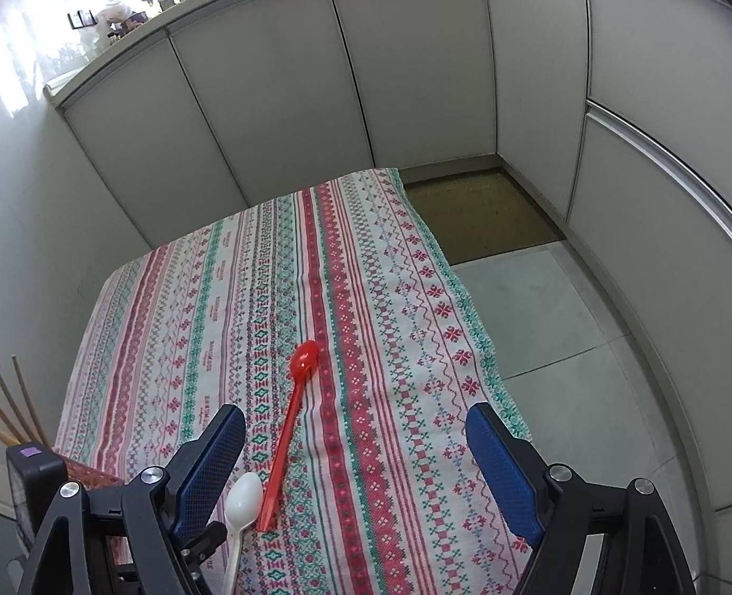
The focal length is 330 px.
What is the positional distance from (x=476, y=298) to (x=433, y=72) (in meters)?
0.626

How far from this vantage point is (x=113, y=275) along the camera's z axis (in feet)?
1.728

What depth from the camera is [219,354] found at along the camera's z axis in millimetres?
345

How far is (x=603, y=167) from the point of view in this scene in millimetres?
489

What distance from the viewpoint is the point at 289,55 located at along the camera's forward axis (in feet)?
2.101

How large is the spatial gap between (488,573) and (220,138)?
3.336ft

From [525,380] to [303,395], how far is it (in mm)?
476

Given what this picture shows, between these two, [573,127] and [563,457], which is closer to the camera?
[563,457]

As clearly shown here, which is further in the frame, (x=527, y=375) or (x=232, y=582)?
(x=527, y=375)

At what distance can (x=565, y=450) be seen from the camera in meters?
0.472

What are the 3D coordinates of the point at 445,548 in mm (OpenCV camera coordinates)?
(61, 186, 185)

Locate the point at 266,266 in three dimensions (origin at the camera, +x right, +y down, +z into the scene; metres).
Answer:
(-0.133, -0.043, 0.423)

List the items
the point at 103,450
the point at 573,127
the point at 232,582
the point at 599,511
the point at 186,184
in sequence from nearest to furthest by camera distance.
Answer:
the point at 599,511, the point at 232,582, the point at 103,450, the point at 573,127, the point at 186,184

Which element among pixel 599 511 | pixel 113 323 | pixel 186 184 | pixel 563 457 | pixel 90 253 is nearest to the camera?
pixel 599 511

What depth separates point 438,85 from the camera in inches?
29.92

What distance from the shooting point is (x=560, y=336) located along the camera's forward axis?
617mm

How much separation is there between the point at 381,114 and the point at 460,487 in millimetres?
895

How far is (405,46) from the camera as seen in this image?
665mm

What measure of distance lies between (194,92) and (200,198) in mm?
345

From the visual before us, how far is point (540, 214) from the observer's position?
862mm

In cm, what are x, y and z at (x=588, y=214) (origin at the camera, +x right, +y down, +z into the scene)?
(50.4, -19.6, 59.9)

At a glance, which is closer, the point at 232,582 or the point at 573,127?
the point at 232,582

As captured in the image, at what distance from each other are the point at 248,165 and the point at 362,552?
0.943 m
